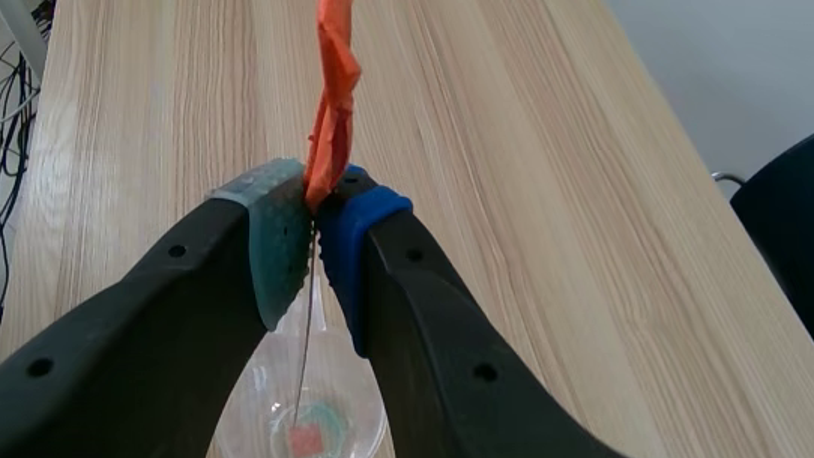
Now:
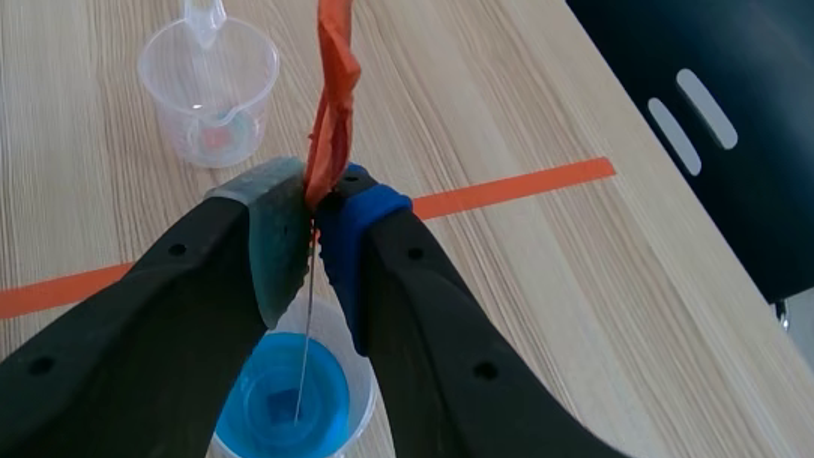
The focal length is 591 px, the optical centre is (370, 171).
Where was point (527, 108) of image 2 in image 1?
[701, 410]
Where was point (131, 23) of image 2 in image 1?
hidden
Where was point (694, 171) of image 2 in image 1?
out of view
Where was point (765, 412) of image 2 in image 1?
out of view
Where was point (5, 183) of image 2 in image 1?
out of view
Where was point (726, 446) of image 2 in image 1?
out of view
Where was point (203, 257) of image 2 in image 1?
on the gripper
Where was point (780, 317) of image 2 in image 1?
out of view
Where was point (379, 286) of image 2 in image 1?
on the gripper
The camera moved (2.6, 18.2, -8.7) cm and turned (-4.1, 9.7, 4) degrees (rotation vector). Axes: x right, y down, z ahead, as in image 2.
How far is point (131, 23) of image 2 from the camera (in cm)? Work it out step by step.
Match in image 1: hidden, so can't triangulate
Depth by eye ≈ 52.4 cm
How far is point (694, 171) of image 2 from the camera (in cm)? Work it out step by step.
Match in image 1: out of view, so can't triangulate
Depth by eye ≈ 69.8 cm
